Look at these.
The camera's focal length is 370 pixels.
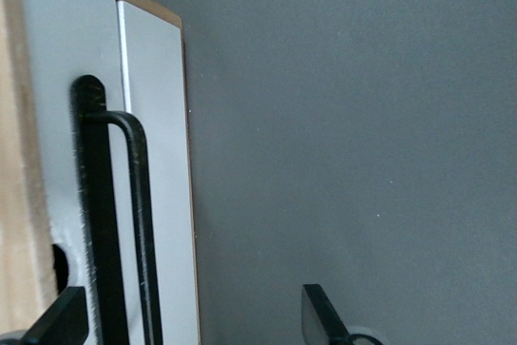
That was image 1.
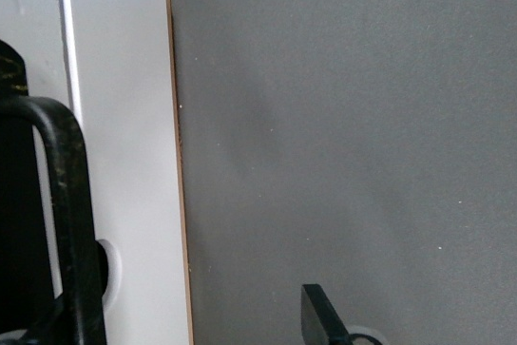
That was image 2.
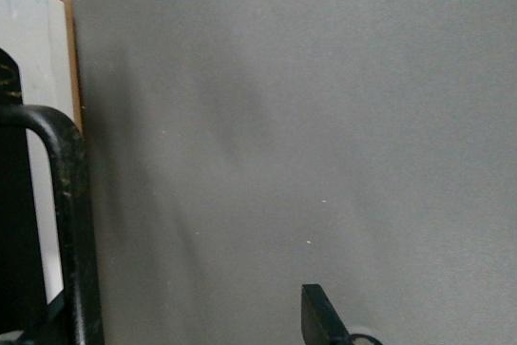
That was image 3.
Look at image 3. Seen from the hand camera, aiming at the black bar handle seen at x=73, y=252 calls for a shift up.
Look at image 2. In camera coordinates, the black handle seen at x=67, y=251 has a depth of 5 in.
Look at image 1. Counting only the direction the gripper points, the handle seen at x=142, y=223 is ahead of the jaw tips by 2 in.
